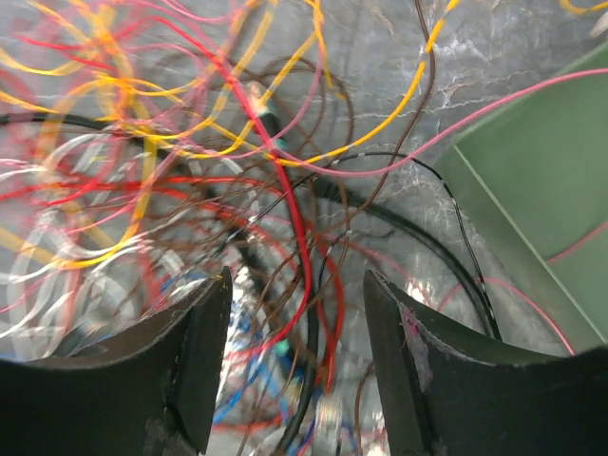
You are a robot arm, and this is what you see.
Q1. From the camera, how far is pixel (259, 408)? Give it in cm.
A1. ~20.6 cm.

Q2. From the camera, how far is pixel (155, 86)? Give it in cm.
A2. ~22.7 cm.

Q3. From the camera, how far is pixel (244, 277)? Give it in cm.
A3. ~21.0 cm.

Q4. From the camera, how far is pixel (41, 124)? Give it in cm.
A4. ~24.0 cm.

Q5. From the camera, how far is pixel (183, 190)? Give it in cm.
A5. ~21.9 cm.

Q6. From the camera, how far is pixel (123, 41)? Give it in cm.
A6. ~23.1 cm.

